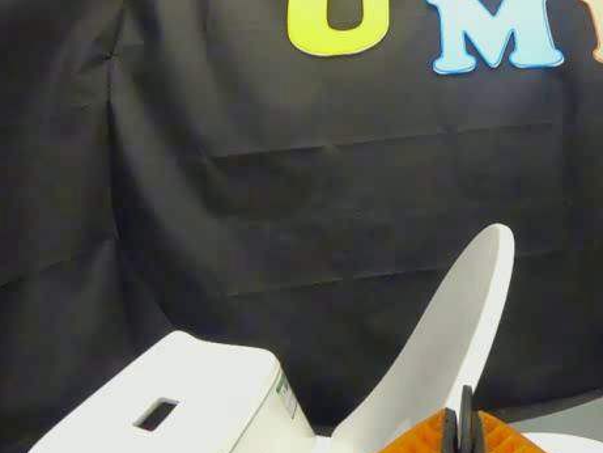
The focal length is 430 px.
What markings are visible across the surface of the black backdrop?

The black backdrop shows fold creases and wrinkles.

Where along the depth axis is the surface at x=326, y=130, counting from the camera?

Looks like 42.7 inches.

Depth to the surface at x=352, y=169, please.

It's 42.6 inches away.

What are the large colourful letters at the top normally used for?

Spelling out words for display or decoration.

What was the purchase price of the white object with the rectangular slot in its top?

The photo does not show its price.

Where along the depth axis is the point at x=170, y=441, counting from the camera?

That's 14.3 inches.

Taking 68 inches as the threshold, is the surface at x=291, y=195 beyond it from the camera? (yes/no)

No

